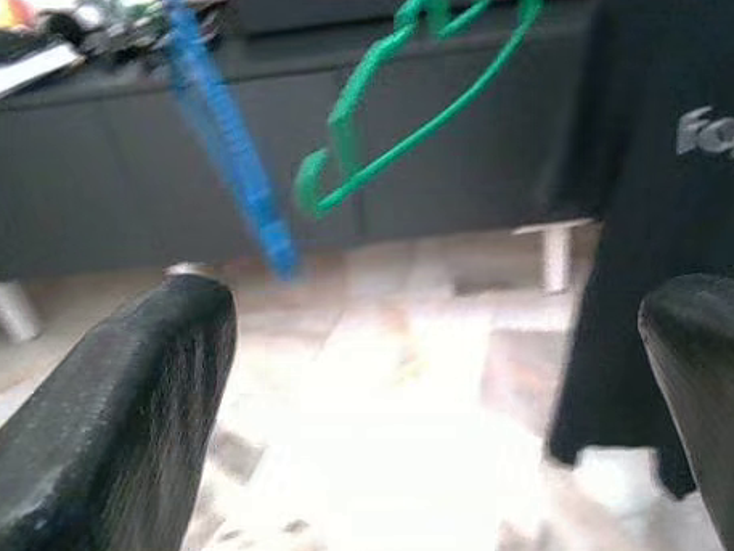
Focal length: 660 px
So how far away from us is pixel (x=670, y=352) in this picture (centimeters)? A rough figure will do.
Approximately 9 centimeters

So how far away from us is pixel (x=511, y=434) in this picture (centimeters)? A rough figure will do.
Approximately 100 centimeters

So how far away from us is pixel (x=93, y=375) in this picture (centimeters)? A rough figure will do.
Approximately 7 centimeters

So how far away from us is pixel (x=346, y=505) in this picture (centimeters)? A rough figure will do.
Approximately 95 centimeters

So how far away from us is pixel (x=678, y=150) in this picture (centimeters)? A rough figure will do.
Approximately 48 centimeters

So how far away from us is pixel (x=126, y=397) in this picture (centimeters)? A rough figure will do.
Approximately 7 centimeters

